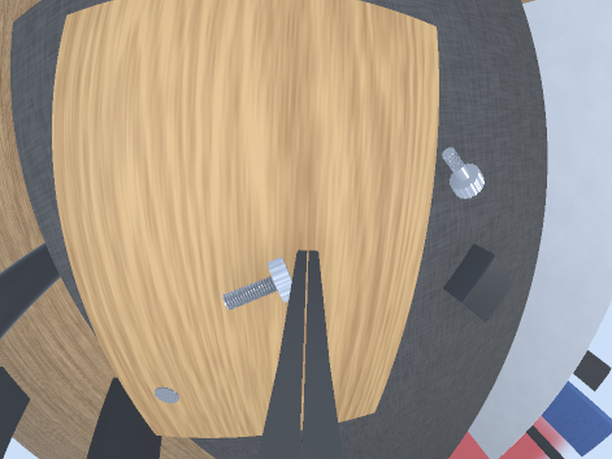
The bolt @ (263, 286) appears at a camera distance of 0.164 m.
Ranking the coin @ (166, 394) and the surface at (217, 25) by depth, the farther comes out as the coin @ (166, 394).
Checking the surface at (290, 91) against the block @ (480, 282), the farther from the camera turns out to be the block @ (480, 282).
